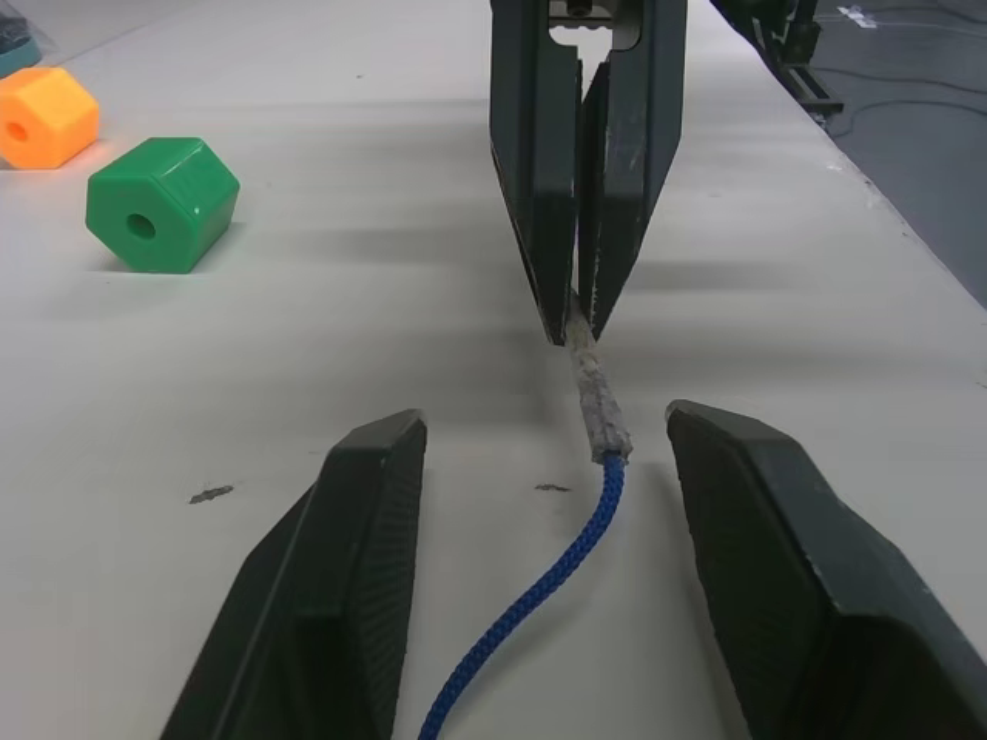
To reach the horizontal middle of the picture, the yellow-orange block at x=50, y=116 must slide right.
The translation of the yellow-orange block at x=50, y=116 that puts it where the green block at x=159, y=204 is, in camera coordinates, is 3.0 inches to the right, 2.0 inches down and 2.5 inches back.
